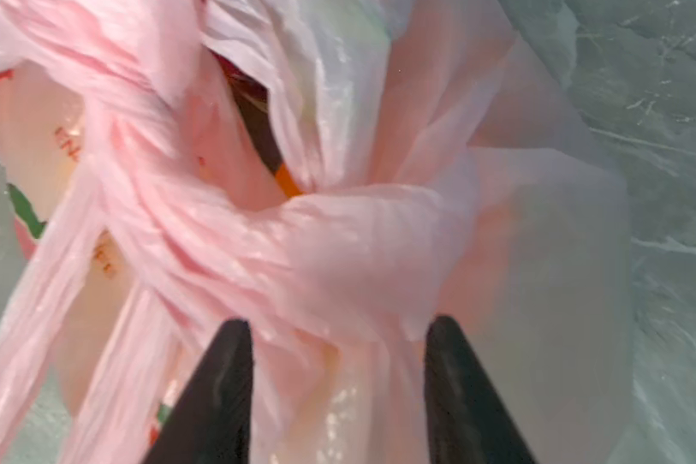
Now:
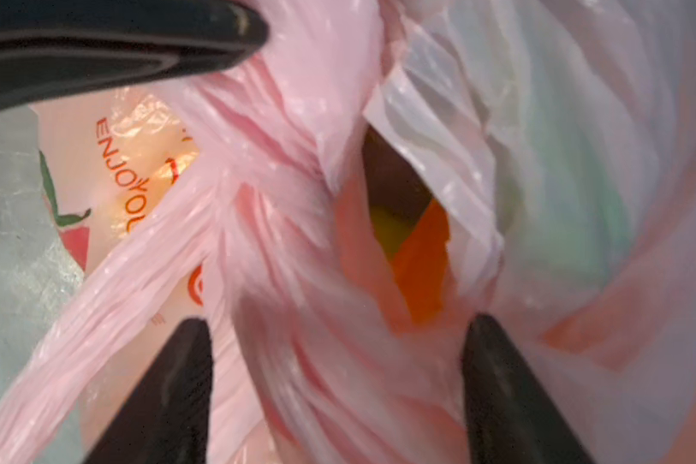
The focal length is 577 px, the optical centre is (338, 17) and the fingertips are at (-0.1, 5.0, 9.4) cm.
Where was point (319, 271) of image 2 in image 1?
[172, 176]
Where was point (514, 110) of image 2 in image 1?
[290, 4]
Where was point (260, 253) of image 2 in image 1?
[129, 178]
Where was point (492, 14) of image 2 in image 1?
out of view
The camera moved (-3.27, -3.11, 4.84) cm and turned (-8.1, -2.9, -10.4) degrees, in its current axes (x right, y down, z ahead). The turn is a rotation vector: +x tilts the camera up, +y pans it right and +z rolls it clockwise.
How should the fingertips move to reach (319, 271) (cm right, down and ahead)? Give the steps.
In image 1: (172, 176)
Lens distortion: small
With the camera's turn undone = (172, 176) rotated by (8.1, 2.9, 10.4) degrees = (189, 61)
Disparity in y = 61 - 271 = -210 px
Pixels from centre = 61 - 17 = 44 px
Depth = (focal length × move down - pixels from centre × move ahead) / disparity = (577 × (-3.11) - 44 × 4.84) / (-210) = (-1794.47 - 212.96) / (-210) = -2007.43 / (-210) = 9.6 cm
Right of the camera ≈ -0.3 cm
Down from the camera ≈ 3.9 cm
From the fingertips = (right, down, depth) - fingertips = (-0.3, 3.9, 9.6) - (-0.1, 5.0, 9.4) = (-0.2, -1.1, 0.2) cm
Between the fingers? maybe
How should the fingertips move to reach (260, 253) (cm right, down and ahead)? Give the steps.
In image 1: (129, 178)
Lens distortion: small
With the camera's turn undone = (129, 178) rotated by (8.1, 2.9, 10.4) degrees = (149, 56)
Disparity in y = 56 - 253 = -197 px
Pixels from centre = 56 - 17 = 39 px
Depth = (focal length × move down - pixels from centre × move ahead) / disparity = (577 × (-3.11) - 39 × 4.84) / (-197) = (-1794.47 - 188.76) / (-197) = -1983.23 / (-197) = 10.1 cm
Right of the camera ≈ -1.4 cm
Down from the camera ≈ 3.9 cm
From the fingertips = (right, down, depth) - fingertips = (-1.4, 3.9, 10.1) - (-0.1, 5.0, 9.4) = (-1.3, -1.1, 0.7) cm
Between the fingers? maybe
